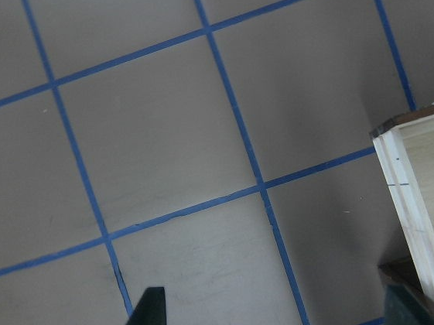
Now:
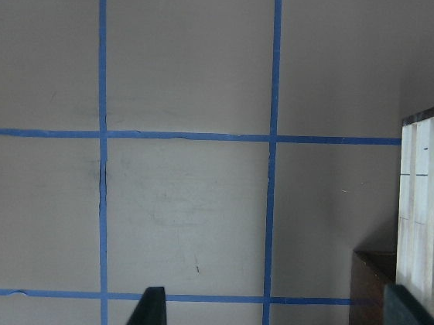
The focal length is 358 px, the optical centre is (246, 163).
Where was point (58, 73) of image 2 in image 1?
[49, 197]
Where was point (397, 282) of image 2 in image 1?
[424, 291]
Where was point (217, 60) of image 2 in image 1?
[185, 135]
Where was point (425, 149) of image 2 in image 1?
[398, 159]
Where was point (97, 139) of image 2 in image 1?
[103, 244]
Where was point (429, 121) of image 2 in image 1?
[391, 133]
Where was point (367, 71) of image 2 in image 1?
[325, 94]
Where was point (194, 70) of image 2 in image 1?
[168, 151]
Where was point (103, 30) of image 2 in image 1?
[75, 145]
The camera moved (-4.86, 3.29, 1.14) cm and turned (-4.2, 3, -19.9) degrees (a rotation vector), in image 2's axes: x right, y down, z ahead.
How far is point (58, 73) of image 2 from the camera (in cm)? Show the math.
In image 1: (49, 197)
Lens distortion: small
Corrected for the turn = (49, 197) rotated by (4.2, -3, 19.9) degrees = (28, 97)
Shift in x = 28 - 58 = -30 px
Pixels from centre = 28 - 246 = -218 px
Depth = (focal length * move right - pixels from centre * move ahead) / shift = (358 * (-4.86) - (-218) * 1.14) / (-30) = (-1739.88 - (-248.52)) / (-30) = -1491.36 / (-30) = 49.7 cm
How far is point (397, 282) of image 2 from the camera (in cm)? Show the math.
In image 1: (424, 291)
Lens distortion: small
Corrected for the turn = (424, 291) rotated by (4.2, -3, 19.9) degrees = (350, 307)
Shift in x = 350 - 397 = -47 px
Pixels from centre = 350 - 246 = 104 px
Depth = (focal length * move right - pixels from centre * move ahead) / shift = (358 * (-4.86) - 104 * 1.14) / (-47) = (-1739.88 - 118.56) / (-47) = -1858.44 / (-47) = 39.5 cm
